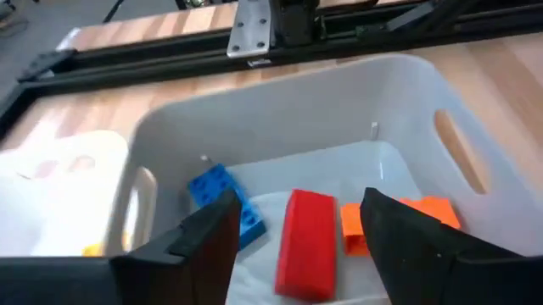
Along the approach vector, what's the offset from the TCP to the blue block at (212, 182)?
~10 cm
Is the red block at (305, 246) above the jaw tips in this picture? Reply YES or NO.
NO
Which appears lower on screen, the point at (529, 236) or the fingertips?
the point at (529, 236)
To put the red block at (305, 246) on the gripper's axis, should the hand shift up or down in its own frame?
down
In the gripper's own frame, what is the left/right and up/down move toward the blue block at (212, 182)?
6 cm to the left, then 4 cm down
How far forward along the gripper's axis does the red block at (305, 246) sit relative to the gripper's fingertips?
~4 cm
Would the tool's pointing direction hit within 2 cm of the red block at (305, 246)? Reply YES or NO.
NO
